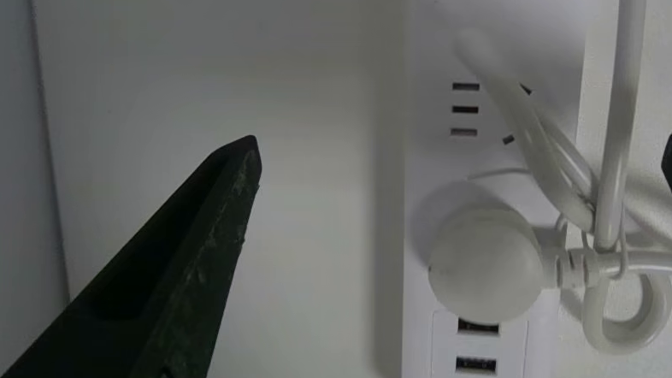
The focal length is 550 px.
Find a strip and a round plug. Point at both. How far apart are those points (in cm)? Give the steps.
Strip: at (493, 52), depth ≈ 14.7 cm
Round plug: at (483, 265), depth ≈ 15.5 cm
Gap across the image ≈ 5.8 cm
Depth gap = 15.5 - 14.7 = 0.8 cm
Straight-line distance = √(gap across the image² + depth gap²) = √(5.8² + 0.8²) = 5.9 cm
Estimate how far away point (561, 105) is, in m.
0.150
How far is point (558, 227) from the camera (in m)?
0.158
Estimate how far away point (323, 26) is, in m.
0.187
